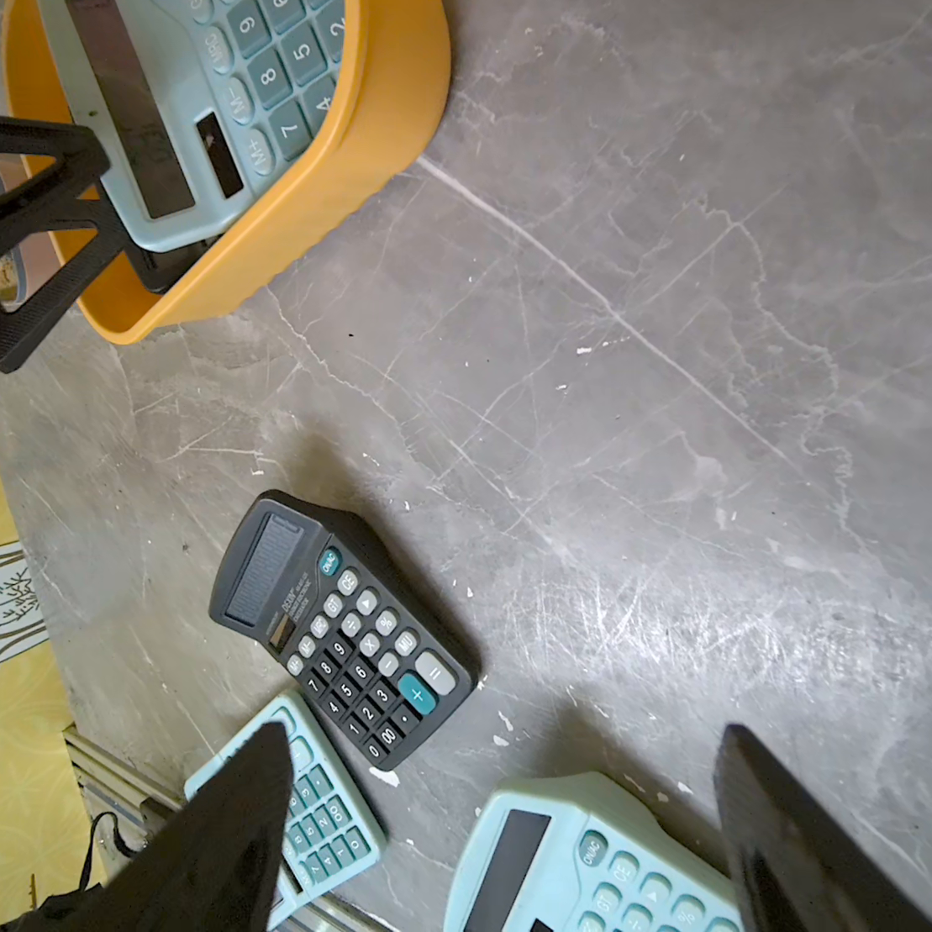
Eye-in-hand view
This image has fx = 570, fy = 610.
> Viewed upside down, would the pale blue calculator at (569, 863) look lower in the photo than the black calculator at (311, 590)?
no
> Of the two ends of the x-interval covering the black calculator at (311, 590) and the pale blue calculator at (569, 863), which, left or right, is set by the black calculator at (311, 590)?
left
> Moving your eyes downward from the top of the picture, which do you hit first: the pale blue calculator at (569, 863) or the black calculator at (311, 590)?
the black calculator
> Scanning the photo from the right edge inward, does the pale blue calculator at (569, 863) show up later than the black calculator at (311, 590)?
no
